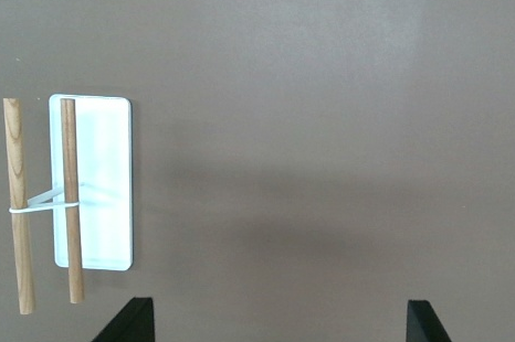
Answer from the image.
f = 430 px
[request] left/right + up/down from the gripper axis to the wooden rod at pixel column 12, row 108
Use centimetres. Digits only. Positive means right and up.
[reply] -27.2, 7.8
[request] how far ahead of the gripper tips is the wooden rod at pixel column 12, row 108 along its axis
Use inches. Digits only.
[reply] 9.7
